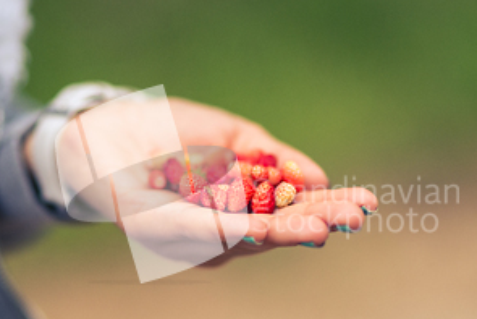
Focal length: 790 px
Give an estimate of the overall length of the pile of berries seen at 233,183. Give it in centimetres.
7.5 centimetres
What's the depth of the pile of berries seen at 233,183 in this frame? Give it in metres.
0.381 metres
